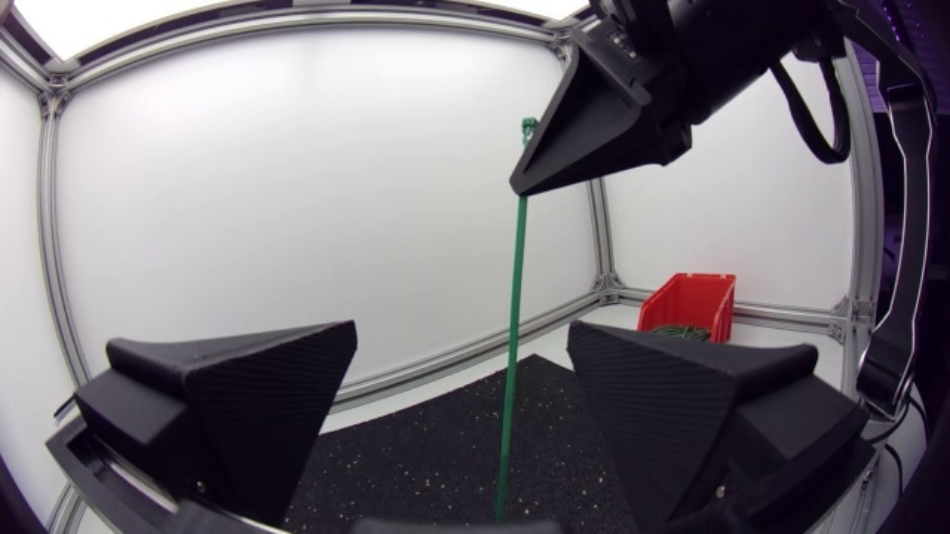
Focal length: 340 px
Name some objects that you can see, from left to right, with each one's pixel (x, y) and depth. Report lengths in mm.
- black speckled mat: [432, 462], 378 mm
- red plastic bin: [702, 300], 553 mm

